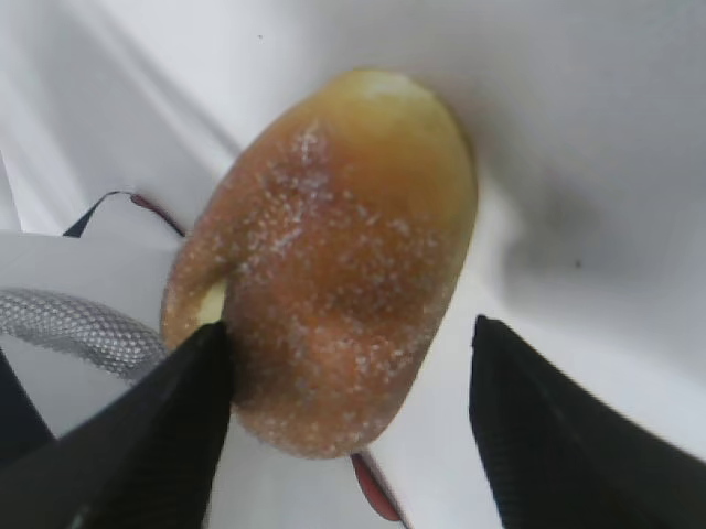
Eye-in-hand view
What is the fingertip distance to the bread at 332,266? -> 2.9 centimeters.
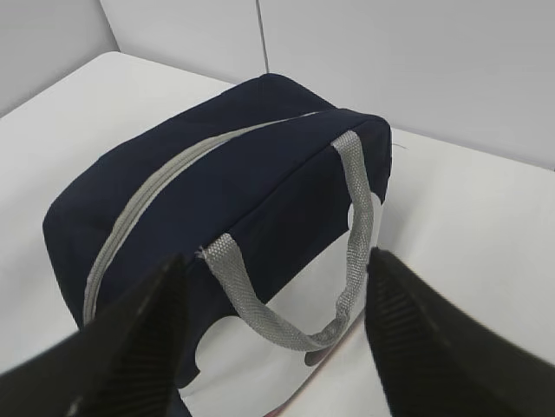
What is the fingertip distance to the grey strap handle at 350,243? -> 20.8 centimeters.
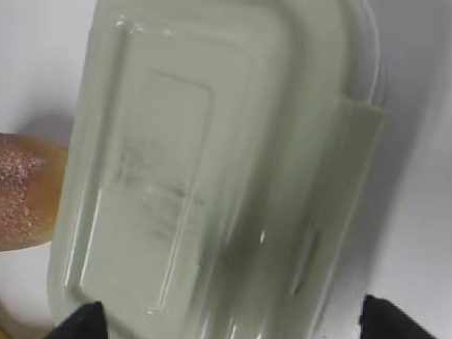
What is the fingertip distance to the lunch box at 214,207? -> 4.1 centimeters.
